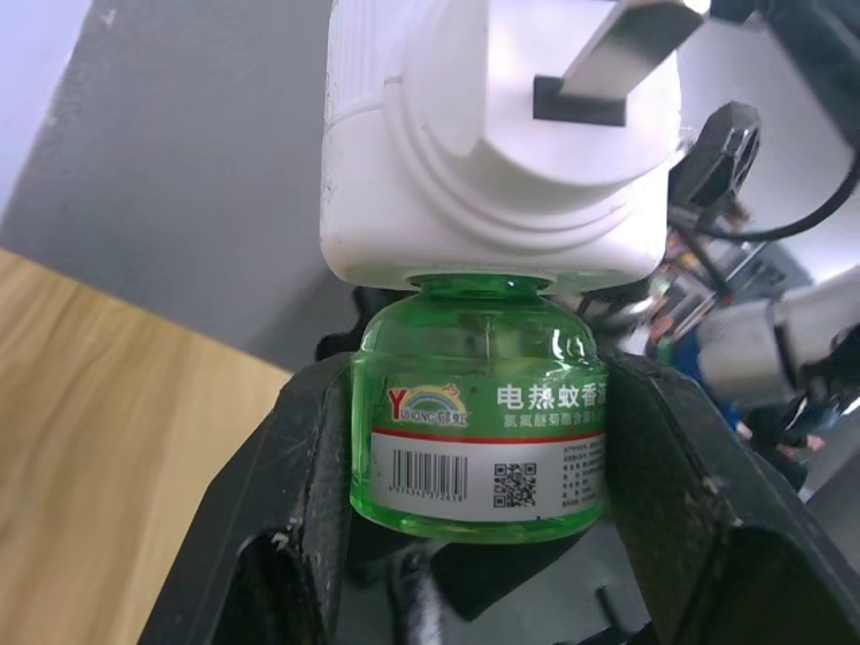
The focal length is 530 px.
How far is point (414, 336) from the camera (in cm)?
8.4
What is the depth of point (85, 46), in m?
0.58
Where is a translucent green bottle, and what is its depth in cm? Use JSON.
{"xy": [479, 379], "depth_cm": 7.7}
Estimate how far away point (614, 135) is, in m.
0.07
